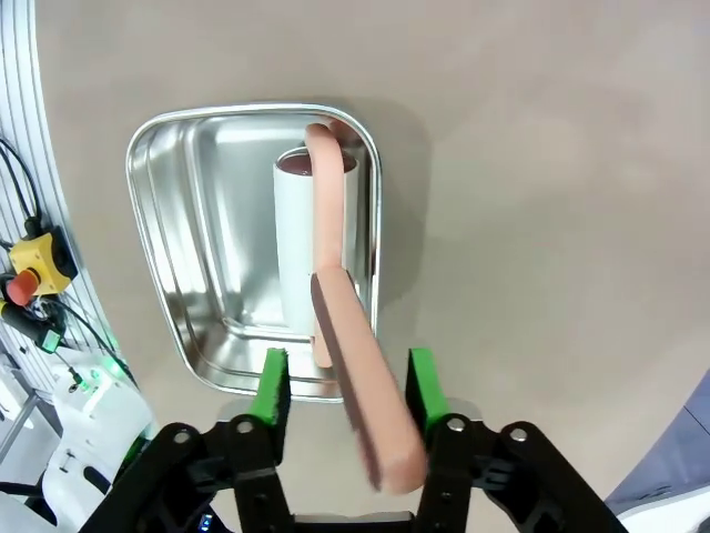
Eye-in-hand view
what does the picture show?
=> A black gripper with green fingertips is over a beige surface, next to a shiny metal tray with a white cylinder in it and long pink pieces lying across it.
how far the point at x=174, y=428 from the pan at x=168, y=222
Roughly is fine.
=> 15 cm
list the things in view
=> metal tray, white cylinder, pink rod-like objects, gripper, red and yellow button box, cables
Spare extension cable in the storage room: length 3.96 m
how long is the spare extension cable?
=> The spare extension cable is 3.96 m long.
